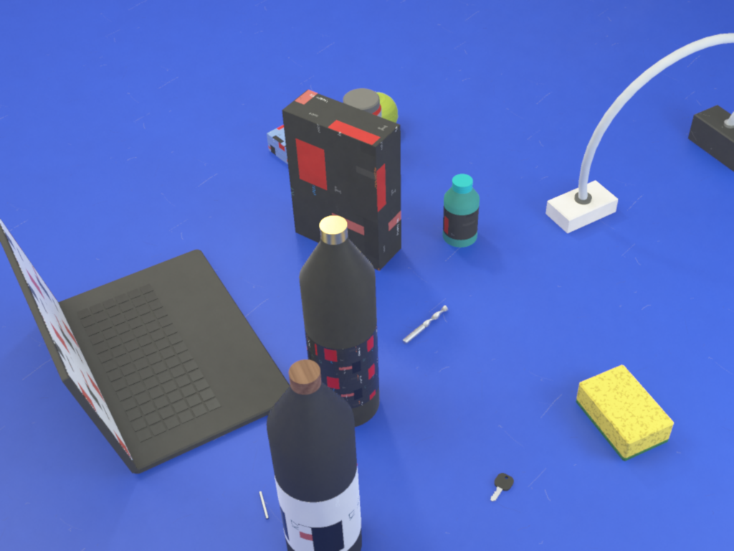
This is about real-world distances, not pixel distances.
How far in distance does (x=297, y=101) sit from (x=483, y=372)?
458 millimetres

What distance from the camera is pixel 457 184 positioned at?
4.687 ft

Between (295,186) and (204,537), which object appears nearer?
(204,537)

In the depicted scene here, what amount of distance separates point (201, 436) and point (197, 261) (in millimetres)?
325

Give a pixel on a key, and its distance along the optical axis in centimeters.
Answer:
(502, 484), 118.7 centimeters

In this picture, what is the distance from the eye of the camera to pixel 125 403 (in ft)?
4.203

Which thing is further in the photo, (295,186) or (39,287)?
(295,186)

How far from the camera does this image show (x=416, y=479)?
120.0 centimetres

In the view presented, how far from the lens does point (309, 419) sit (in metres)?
0.936

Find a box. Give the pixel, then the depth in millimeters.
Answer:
(345,173), 1368 millimeters

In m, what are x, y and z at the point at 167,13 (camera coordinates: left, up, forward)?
(0.412, 0.539, 2.018)

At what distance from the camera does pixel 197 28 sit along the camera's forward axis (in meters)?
1.973

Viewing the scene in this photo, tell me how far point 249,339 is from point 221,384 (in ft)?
0.275

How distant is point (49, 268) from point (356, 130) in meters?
0.530

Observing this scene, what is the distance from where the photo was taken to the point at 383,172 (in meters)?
1.344

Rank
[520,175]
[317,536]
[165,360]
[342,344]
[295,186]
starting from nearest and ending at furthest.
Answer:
[317,536]
[342,344]
[165,360]
[295,186]
[520,175]

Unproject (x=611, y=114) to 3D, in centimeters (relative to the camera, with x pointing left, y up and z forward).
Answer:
(-34.6, 22.7, 138.2)

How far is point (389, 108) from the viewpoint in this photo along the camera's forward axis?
5.425 ft

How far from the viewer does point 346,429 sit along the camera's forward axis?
962 mm
